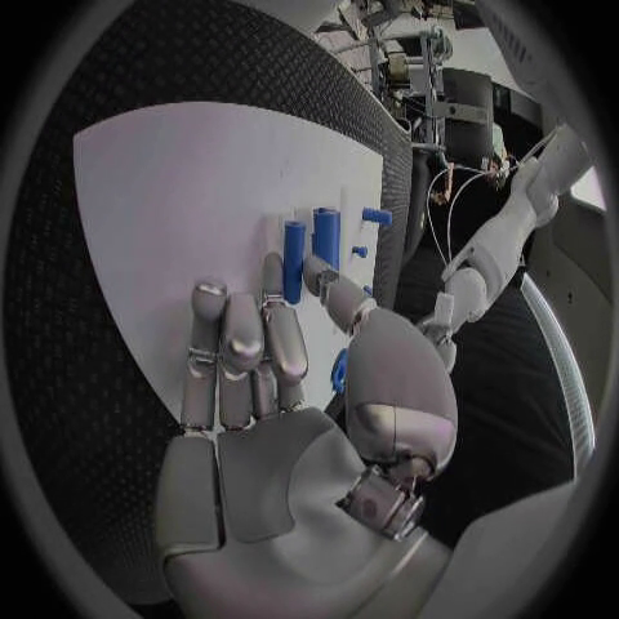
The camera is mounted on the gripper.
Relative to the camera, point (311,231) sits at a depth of 16cm.
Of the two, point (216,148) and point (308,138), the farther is point (308,138).
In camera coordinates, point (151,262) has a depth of 7cm.
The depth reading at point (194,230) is 9cm.
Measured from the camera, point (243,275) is 12cm away.
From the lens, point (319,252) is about 15cm away.
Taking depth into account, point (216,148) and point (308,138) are 9cm apart.
